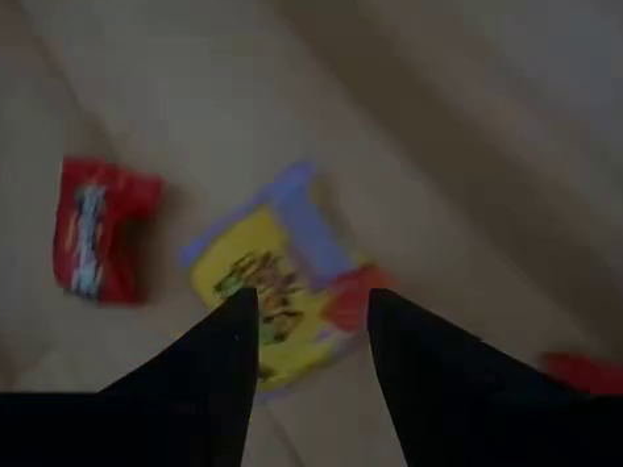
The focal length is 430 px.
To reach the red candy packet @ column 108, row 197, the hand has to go left.
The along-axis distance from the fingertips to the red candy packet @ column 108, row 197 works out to 107 millimeters.
